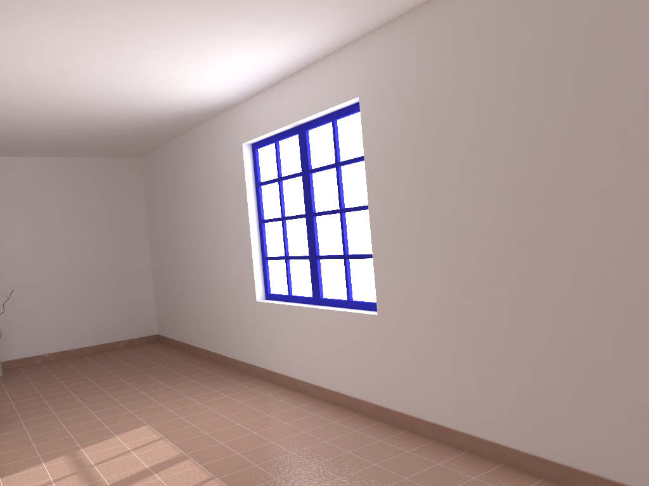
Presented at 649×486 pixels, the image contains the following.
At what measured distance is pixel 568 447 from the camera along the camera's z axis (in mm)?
2607

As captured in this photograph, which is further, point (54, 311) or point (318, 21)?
point (54, 311)

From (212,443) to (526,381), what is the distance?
6.53 ft

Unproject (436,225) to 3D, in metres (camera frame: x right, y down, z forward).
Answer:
(0.63, -0.10, 3.18)

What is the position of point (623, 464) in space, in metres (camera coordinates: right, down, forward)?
(1.28, 0.95, 2.40)

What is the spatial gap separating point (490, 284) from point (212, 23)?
2079mm

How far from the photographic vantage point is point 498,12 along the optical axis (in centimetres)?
273

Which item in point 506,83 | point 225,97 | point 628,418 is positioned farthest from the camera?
point 225,97

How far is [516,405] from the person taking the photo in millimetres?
2828

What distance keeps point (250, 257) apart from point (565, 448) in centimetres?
319

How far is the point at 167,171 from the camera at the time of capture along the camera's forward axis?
676 centimetres

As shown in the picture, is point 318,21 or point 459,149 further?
point 318,21

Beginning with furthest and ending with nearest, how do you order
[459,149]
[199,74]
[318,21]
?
[199,74] → [318,21] → [459,149]

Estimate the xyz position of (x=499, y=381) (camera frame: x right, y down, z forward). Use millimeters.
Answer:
(904, 717, 2909)

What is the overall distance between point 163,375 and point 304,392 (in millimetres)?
1791

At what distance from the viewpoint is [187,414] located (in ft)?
13.9

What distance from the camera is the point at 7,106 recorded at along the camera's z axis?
4.48m

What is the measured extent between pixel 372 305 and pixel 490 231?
1229 mm

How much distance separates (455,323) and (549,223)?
81cm

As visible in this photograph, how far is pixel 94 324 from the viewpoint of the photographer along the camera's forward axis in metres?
7.13

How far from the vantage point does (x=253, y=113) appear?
4.86m

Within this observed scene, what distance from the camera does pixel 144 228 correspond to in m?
7.54

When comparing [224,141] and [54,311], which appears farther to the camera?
[54,311]
